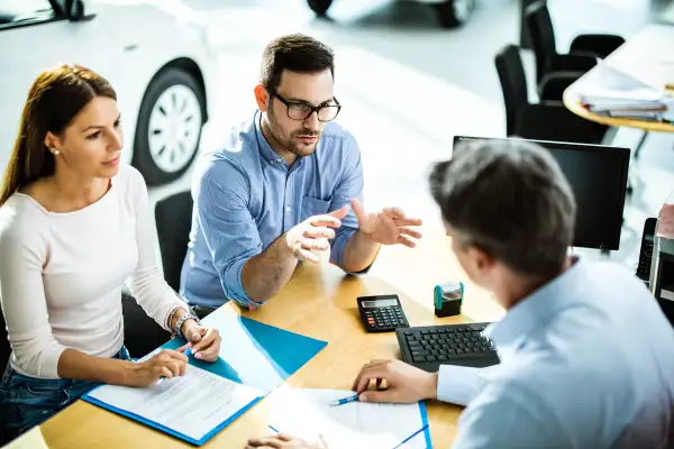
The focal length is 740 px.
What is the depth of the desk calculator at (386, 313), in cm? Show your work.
Endpoints: (359, 313), (404, 313)
Real span ≈ 12.4 cm
Span in pixels = 404 - 359 = 45 px
Distance = focal length · real span / span in pixels = 740 · 12.4 / 45 = 203.9 cm
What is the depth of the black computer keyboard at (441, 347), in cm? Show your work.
Endpoints: (400, 354), (495, 347)
Real span ≈ 24.4 cm
Span in pixels = √((495 - 400)² + (354 - 347)²) = 95 px
Distance = focal length · real span / span in pixels = 740 · 24.4 / 95 = 190.1 cm
